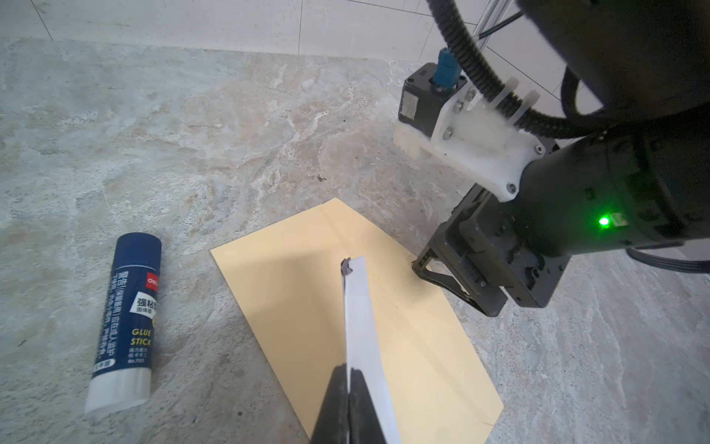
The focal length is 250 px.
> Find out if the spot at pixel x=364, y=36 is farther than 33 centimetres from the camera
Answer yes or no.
yes
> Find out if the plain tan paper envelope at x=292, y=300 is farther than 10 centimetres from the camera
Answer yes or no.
yes
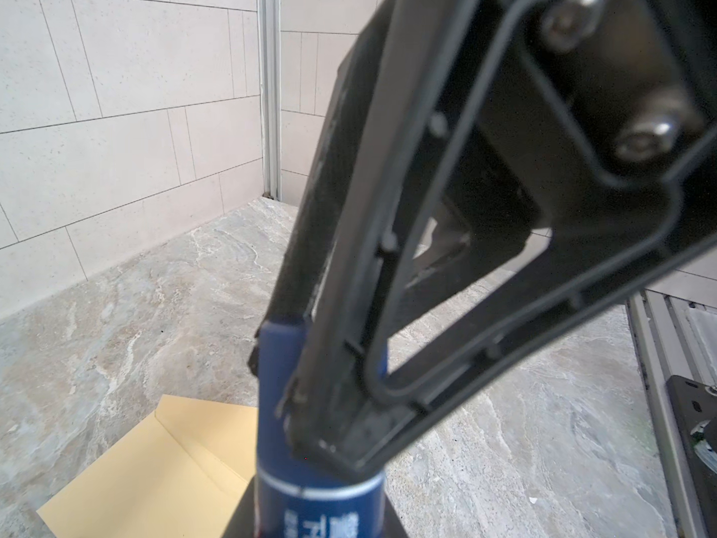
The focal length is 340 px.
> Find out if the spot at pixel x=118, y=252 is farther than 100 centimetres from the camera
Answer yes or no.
no
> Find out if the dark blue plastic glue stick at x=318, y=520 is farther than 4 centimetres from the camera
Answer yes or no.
yes
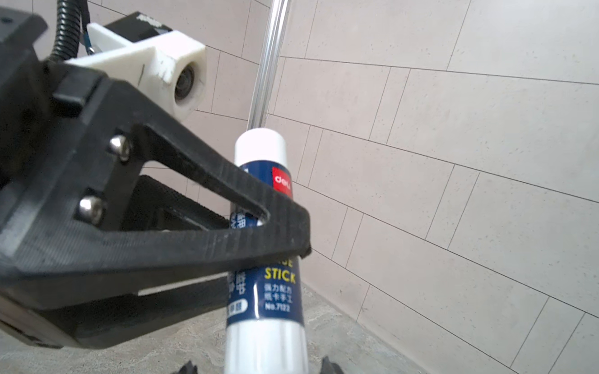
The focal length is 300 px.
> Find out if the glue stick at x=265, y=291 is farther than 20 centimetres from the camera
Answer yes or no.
no
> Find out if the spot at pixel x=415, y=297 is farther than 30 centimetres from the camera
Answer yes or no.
yes
